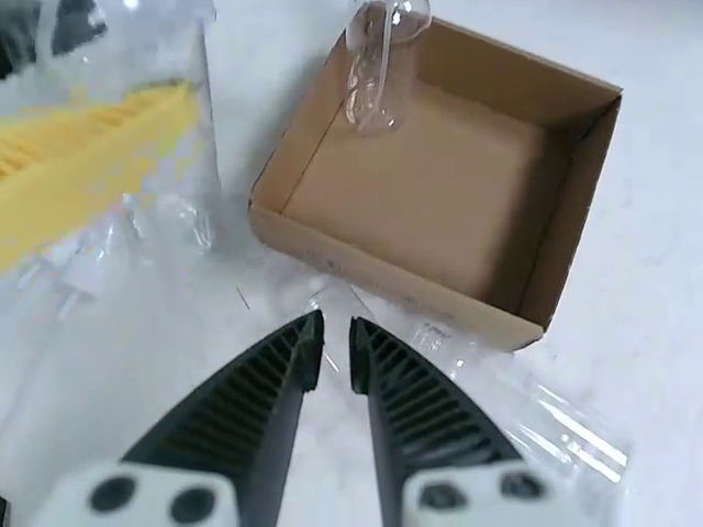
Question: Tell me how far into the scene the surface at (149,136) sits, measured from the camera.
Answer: 4.1 in

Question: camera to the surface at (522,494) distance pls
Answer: 3.0 in

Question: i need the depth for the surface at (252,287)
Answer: 11.5 in

